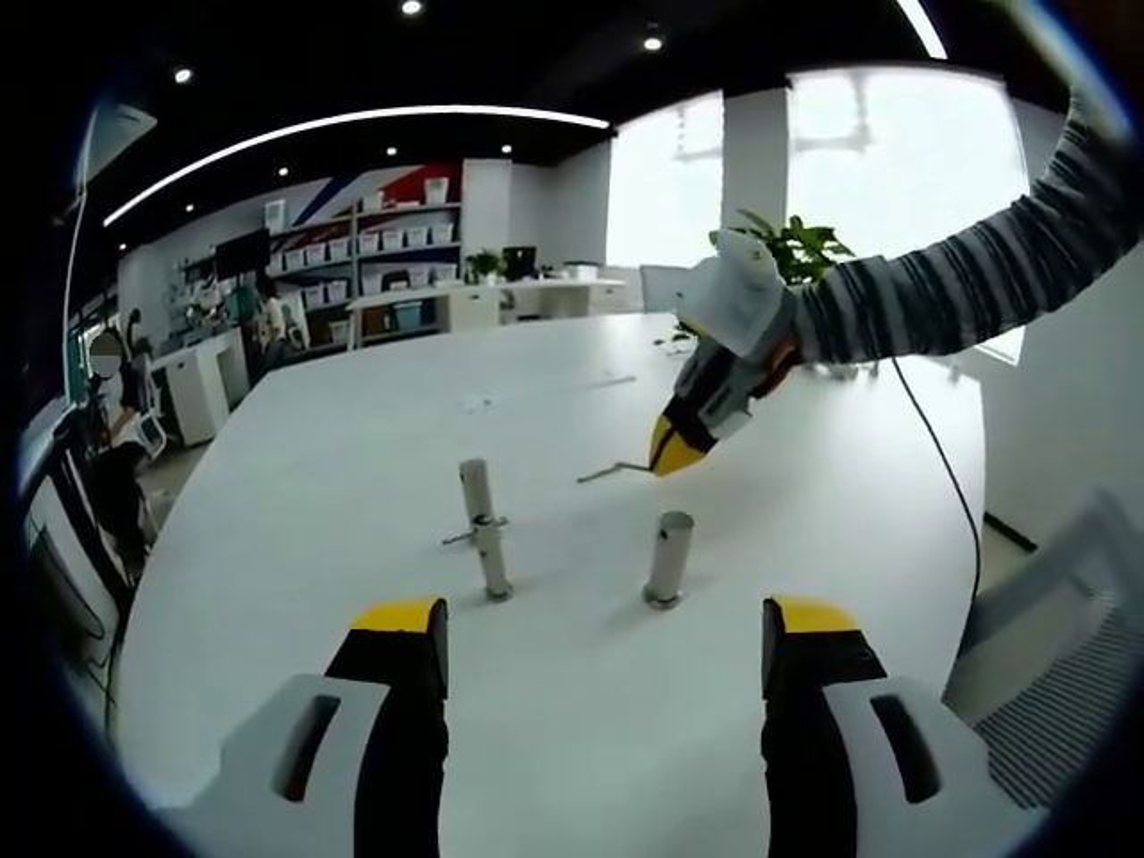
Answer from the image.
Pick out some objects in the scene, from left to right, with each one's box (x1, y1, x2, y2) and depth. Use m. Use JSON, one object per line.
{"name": "white desk", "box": [118, 315, 974, 858], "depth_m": 0.196}
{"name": "white storage bin", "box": [302, 284, 325, 311], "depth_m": 3.645}
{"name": "white storage bin", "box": [304, 241, 325, 266], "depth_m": 3.425}
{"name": "white storage bin", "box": [325, 279, 349, 304], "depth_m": 3.780}
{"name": "white desk", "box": [347, 279, 626, 350], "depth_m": 2.612}
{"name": "white storage bin", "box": [358, 232, 379, 256], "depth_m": 3.721}
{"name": "white storage bin", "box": [361, 272, 383, 297], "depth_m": 3.992}
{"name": "white storage bin", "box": [406, 227, 429, 247], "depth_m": 4.038}
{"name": "white storage bin", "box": [425, 177, 449, 206], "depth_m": 3.936}
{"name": "white storage bin", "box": [431, 222, 454, 245], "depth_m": 4.192}
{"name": "white storage bin", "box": [431, 265, 458, 284], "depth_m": 4.382}
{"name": "green potted plant", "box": [465, 248, 506, 284], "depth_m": 3.015}
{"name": "silver metal cylinder", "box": [472, 515, 513, 602], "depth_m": 0.197}
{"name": "silver metal cylinder", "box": [644, 511, 695, 610], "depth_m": 0.217}

